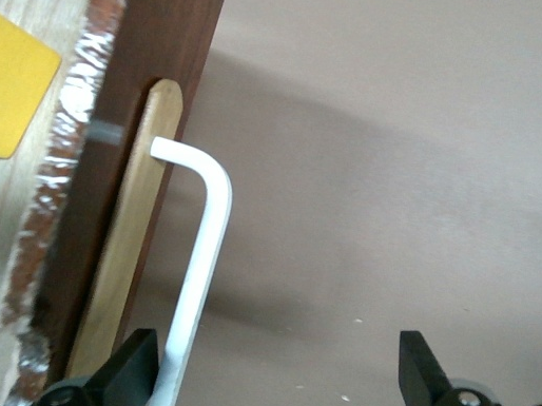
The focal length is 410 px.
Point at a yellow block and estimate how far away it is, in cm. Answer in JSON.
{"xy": [10, 66], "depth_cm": 18.0}
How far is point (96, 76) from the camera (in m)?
0.117
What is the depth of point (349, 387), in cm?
28.4
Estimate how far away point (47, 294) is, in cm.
11.9
